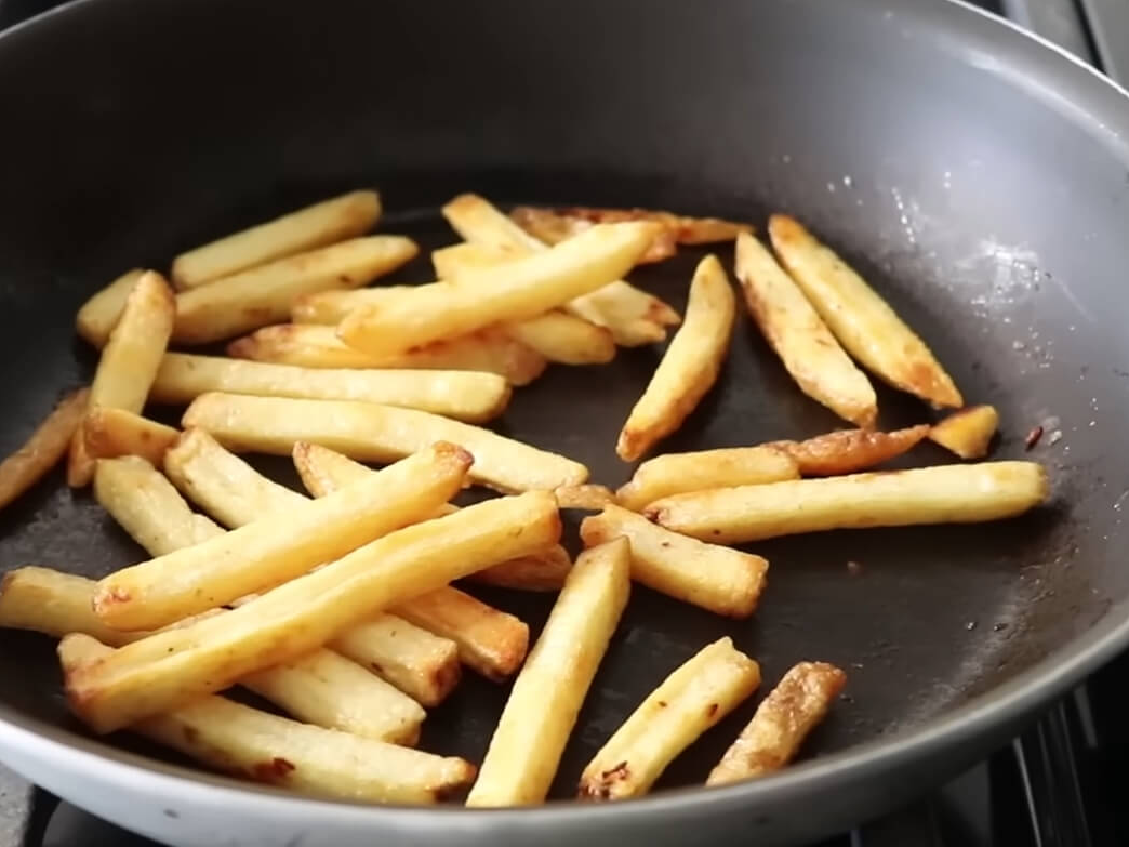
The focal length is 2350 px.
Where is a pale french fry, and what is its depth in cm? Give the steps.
Position in the image: (309, 607)
Opposite edges: (77, 711), (554, 503)
Size in pixels = sqrt((554 - 77)**2 + (711 - 503)**2) = 520 px
True size ~ 9.2 cm
Distance = focal length * true size / size in pixels = 2350 * 9.2 / 520 = 41.6 cm
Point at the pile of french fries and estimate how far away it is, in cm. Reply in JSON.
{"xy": [398, 524], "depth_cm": 44.4}
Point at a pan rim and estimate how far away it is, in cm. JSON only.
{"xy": [456, 819], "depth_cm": 34.7}
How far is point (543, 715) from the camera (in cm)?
41.3
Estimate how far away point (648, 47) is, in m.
0.574
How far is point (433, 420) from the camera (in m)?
0.491
